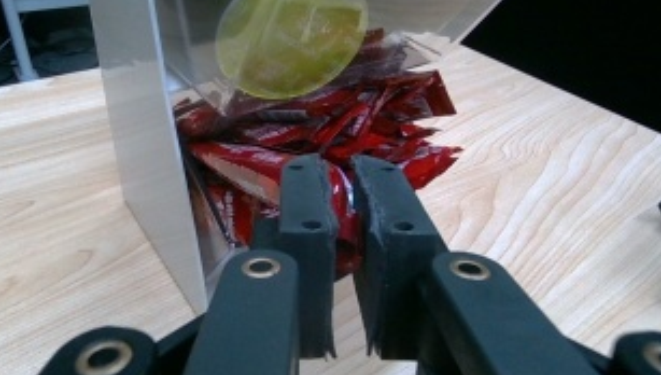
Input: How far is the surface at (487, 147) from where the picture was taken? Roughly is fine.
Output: Approximately 43 cm
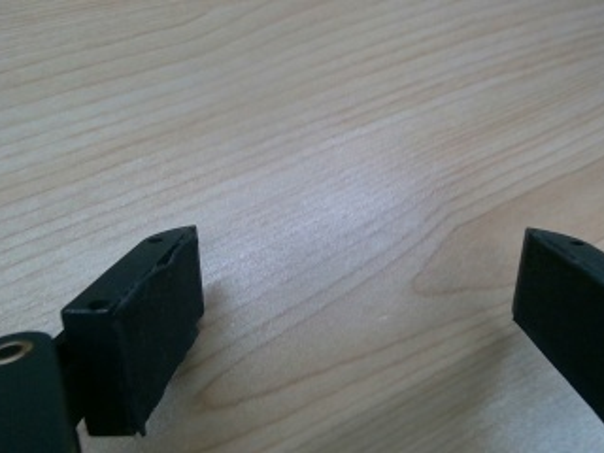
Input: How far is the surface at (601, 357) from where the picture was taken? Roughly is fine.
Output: Approximately 7 cm
